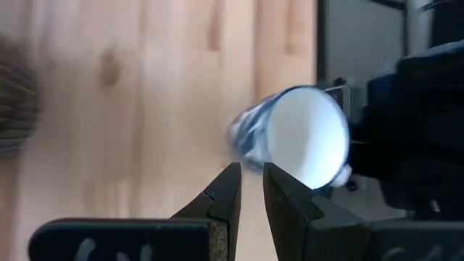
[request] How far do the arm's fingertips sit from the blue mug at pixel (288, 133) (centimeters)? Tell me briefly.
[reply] From the end effector fingertips to the blue mug at pixel (288, 133) it is 8.3 centimeters.
